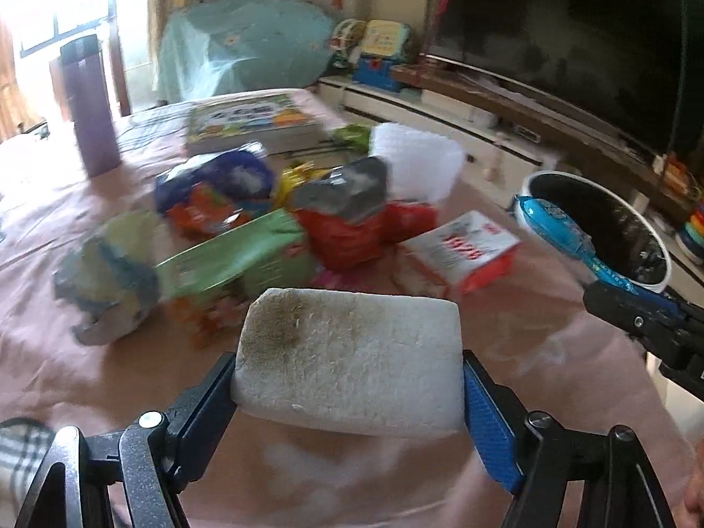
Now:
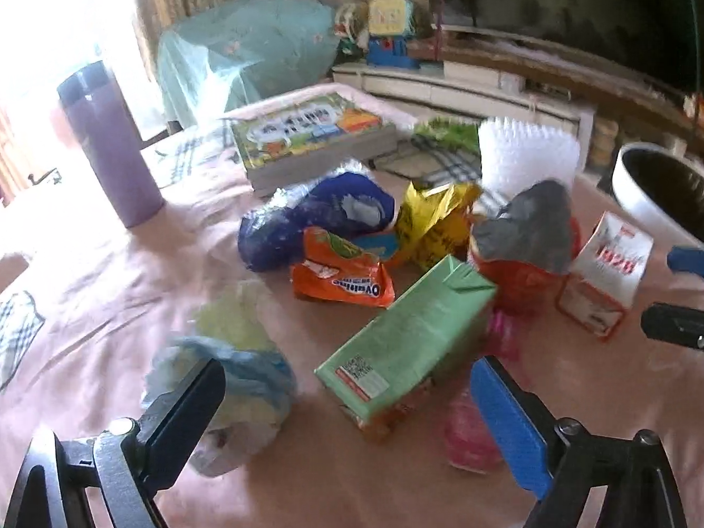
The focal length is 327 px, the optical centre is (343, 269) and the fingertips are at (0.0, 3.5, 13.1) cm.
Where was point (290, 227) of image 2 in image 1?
[190, 183]
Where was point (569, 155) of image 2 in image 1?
[451, 160]
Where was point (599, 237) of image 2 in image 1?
[454, 227]
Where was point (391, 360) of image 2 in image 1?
[207, 267]
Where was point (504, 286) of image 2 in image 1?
[313, 233]
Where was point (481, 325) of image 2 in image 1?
[298, 267]
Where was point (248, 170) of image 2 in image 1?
[187, 144]
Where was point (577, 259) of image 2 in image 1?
[416, 239]
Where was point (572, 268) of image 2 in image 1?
[406, 244]
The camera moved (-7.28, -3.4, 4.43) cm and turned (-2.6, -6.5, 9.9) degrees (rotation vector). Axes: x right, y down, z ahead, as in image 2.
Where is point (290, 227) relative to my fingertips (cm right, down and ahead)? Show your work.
Match in image 1: (190, 183)
Lens distortion: too large to triangulate
Estimated depth ≈ 19.7 cm
Right of the camera = (x − centre x) × depth ÷ focal length = (290 − 343) × 19.7 ÷ 327 = -3.2 cm
Down from the camera = (y − centre y) × depth ÷ focal length = (227 − 269) × 19.7 ÷ 327 = -2.5 cm
From the fingertips = (right, down, depth) − fingertips = (-3.2, -2.5, 19.7) − (0.0, 3.5, 13.1) = (-3.2, -6.0, 6.6) cm
Between the fingers? no
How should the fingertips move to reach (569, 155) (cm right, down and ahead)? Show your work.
Match in image 1: (451, 160)
Lens distortion: too large to triangulate
Estimated depth ≈ 19.9 cm
Right of the camera ≈ 17.7 cm
Down from the camera ≈ -8.9 cm
From the fingertips = (right, down, depth) − fingertips = (17.7, -8.9, 19.9) − (0.0, 3.5, 13.1) = (17.7, -12.4, 6.8) cm
Between the fingers? no
